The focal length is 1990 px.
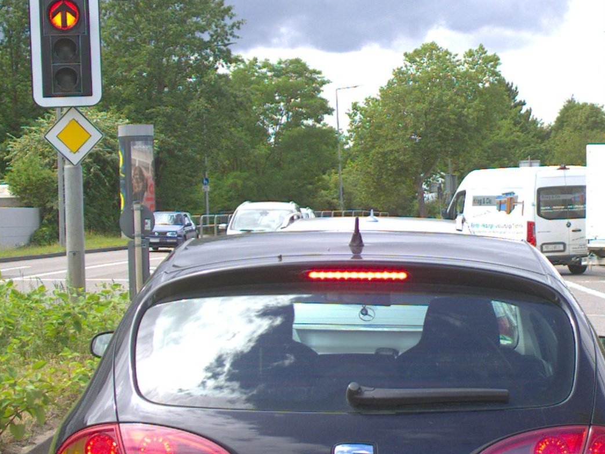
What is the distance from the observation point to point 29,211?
8001 cm

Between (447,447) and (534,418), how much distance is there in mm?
241

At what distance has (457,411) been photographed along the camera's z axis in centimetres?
504

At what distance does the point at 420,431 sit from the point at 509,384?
1.96 ft

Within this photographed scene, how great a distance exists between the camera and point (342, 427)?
498 cm

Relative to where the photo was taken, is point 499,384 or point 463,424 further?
point 499,384

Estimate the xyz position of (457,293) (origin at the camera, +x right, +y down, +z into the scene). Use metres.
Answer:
(0.39, 0.17, 5.01)

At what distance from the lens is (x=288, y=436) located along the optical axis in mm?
4924

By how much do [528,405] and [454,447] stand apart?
8.4 inches

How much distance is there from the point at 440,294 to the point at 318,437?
0.52 m

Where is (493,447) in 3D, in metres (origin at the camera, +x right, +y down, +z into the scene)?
(0.46, 0.53, 4.77)

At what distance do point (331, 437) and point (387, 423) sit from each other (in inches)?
5.8

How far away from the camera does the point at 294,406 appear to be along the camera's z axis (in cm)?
535

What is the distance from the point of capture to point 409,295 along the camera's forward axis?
17.1 feet

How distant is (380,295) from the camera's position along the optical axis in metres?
5.22

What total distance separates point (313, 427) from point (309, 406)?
36 centimetres

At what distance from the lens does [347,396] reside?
212 inches

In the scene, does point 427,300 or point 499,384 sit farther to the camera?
point 499,384

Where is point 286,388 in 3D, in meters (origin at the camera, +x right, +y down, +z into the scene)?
(-0.04, 0.46, 5.64)

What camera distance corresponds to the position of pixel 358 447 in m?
4.83
